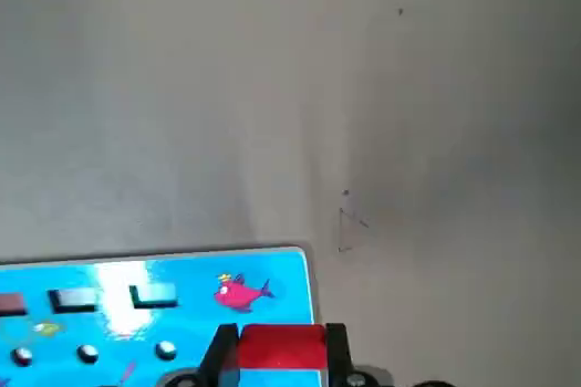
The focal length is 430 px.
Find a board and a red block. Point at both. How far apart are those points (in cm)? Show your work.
Board: at (47, 333), depth ≈ 23.7 cm
Red block: at (266, 345), depth ≈ 15.0 cm
Gap in the image plane ≈ 13.3 cm
Depth gap = 23.7 − 15.0 = 8.7 cm
Total distance = √(gap in the image plane² + depth gap²) = √(13.3² + 8.7²) = 15.9 cm
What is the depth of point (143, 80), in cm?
19.9
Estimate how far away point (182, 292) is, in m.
0.223
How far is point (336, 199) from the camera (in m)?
0.207
